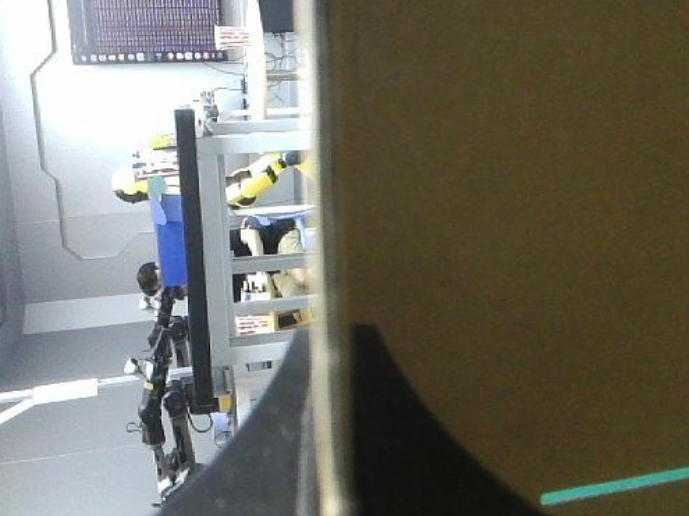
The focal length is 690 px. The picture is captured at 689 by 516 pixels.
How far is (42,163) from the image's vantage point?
394.6 cm

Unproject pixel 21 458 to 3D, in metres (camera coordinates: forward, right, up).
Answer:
(3.308, -1.506, -0.929)

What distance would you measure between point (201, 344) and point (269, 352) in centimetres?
19.0

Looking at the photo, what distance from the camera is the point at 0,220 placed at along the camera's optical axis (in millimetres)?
3995

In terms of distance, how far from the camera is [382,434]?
0.084 metres

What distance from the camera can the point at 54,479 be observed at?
3196 millimetres

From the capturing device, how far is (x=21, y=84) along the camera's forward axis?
3.769m

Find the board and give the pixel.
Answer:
[544,175]

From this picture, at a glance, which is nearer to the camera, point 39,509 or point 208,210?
point 208,210

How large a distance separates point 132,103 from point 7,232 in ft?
3.467

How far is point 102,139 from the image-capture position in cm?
398.7

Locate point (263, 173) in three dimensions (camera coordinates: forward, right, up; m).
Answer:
(2.784, -0.330, 0.347)

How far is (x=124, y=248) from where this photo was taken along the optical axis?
4.240 metres

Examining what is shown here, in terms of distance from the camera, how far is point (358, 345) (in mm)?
108

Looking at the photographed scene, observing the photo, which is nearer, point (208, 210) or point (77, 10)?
point (208, 210)

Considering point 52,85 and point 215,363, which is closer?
point 215,363

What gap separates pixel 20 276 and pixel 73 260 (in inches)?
12.08

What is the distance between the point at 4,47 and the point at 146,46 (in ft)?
2.459
